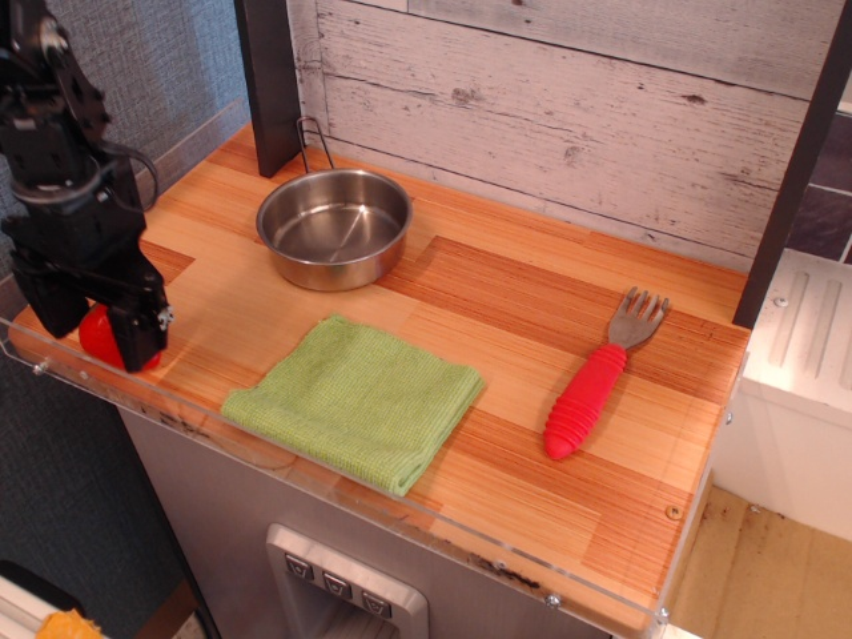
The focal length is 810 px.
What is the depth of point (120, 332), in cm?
40.9
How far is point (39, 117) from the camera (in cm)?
34.9
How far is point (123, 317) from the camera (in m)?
0.399
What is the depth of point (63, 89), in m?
0.339
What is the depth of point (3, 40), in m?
0.302
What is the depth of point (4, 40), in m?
0.302
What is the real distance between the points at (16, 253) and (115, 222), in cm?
7.1
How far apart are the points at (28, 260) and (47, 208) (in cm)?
6.0
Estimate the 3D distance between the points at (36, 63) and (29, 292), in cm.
15.0
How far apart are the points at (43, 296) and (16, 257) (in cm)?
2.4
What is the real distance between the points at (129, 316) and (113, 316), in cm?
0.9
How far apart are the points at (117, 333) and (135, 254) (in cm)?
4.1
